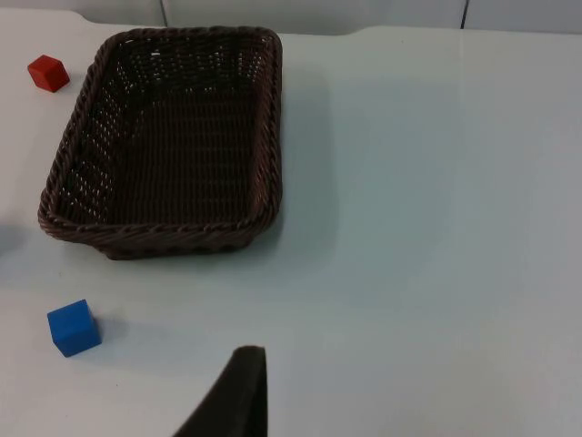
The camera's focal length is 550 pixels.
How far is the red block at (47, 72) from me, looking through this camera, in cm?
63.7 cm

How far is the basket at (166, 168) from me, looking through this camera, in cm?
55.4 cm

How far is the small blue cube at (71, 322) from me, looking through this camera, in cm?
42.0 cm

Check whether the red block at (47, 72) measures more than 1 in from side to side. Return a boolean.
true

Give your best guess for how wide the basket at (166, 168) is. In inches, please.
7.4 in

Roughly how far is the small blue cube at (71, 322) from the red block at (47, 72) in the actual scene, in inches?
13.8 in

